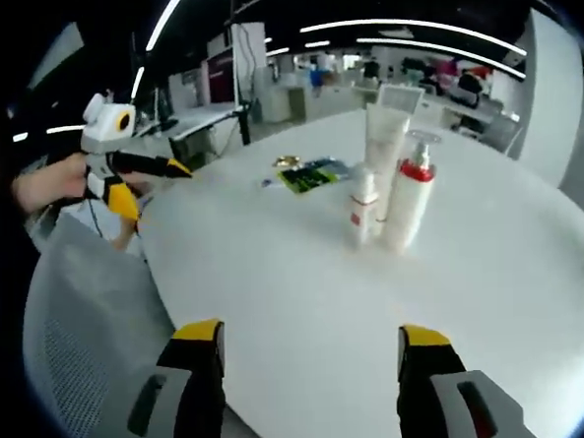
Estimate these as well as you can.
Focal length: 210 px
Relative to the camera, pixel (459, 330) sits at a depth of 15.7 centimeters.
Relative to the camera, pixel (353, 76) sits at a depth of 285.2 centimeters.
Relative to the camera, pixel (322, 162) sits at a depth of 49.8 centimeters.
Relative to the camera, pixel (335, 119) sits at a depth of 85.0 centimeters.
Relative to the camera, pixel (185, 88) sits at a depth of 334.6 centimeters.
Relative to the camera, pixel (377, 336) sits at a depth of 18.3 centimeters.
